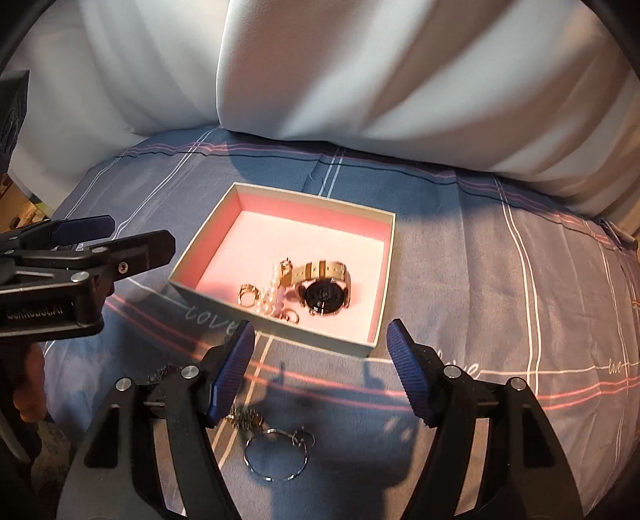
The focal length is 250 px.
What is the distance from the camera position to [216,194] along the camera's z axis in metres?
0.35

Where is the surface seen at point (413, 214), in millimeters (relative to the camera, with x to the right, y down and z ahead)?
(133, -62, 321)

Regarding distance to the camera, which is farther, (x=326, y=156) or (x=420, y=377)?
(x=326, y=156)

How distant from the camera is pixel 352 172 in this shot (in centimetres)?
37.2

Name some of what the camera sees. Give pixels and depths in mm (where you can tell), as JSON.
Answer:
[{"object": "box", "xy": [279, 326], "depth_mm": 200}, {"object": "silver bracelet", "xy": [276, 454]}, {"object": "watch", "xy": [326, 296], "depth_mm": 248}]

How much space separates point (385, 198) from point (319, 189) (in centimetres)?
9.8

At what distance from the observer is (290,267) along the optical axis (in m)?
0.27

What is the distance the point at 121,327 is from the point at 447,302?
0.38 meters

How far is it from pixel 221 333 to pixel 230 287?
0.06 metres

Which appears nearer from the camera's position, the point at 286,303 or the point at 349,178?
the point at 286,303

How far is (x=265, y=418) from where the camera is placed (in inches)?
7.15

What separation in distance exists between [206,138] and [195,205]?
0.754 ft

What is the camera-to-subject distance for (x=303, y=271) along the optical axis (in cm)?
21.6

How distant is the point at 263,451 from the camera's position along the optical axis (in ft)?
0.53

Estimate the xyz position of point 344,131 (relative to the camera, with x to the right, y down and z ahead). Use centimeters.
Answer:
(3.6, -17.5, 30.8)

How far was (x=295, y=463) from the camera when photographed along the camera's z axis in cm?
15.4

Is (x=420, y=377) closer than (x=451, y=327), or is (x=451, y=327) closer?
(x=420, y=377)

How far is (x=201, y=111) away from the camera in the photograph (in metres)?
0.44
